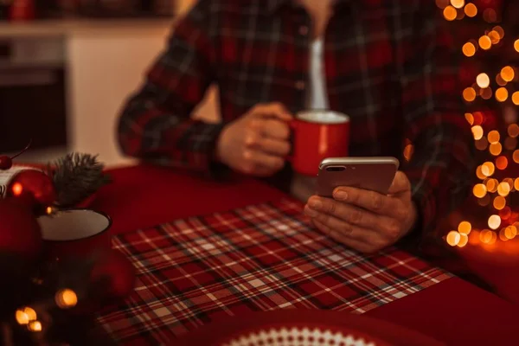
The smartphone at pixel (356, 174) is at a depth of 39.0 in.
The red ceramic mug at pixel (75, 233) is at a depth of 37.2 in.
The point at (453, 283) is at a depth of 38.5 in.
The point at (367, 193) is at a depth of 40.6 in.
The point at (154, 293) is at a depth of 36.8 in.
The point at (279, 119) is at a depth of 47.5 in.
